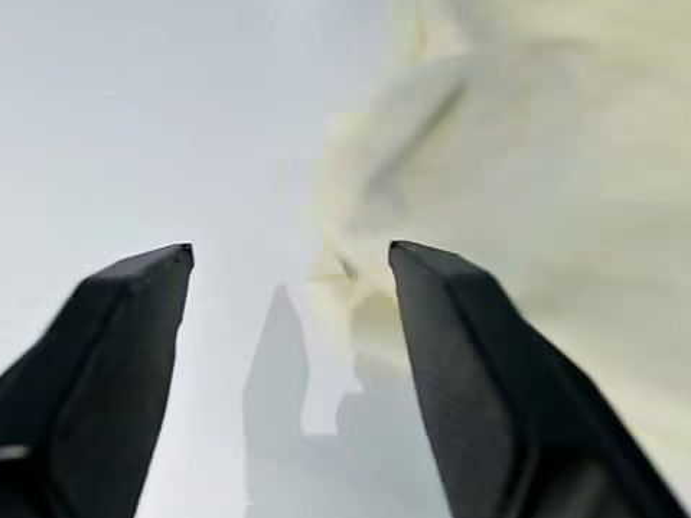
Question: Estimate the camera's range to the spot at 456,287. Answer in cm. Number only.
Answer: 7.1

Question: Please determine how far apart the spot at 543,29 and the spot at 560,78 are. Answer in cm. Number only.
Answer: 4.8

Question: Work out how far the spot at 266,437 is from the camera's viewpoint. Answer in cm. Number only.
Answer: 15.1

